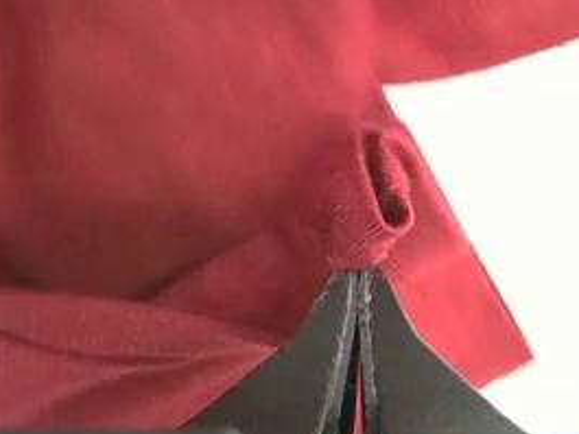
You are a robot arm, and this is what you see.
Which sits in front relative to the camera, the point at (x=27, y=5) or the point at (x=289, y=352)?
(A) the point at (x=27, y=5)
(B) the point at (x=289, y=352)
(B) the point at (x=289, y=352)
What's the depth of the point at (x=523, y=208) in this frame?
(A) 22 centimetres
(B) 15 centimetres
(A) 22 centimetres
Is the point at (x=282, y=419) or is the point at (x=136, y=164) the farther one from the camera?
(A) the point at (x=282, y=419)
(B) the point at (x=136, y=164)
(B) the point at (x=136, y=164)
